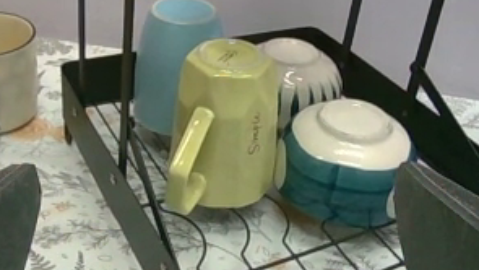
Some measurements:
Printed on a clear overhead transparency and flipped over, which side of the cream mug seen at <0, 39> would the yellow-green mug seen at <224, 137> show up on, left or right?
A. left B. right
A
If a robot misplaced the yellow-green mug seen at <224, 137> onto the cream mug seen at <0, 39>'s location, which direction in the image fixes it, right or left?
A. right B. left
A
